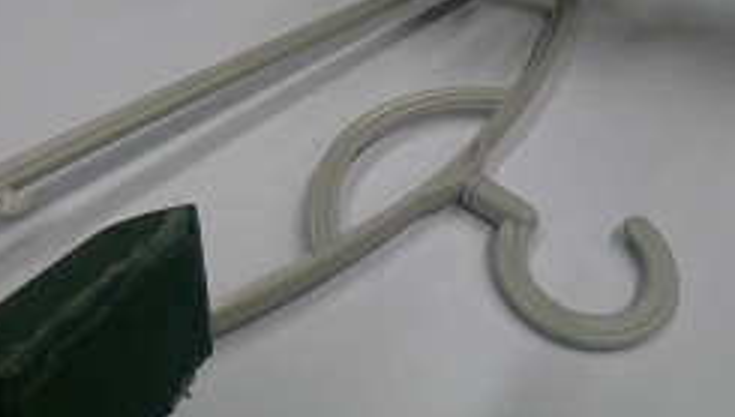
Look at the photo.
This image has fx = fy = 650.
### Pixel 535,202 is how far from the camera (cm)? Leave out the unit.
24.9

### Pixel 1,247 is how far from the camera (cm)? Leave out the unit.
23.1

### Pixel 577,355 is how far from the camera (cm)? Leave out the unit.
20.2

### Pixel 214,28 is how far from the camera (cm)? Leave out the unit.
32.8

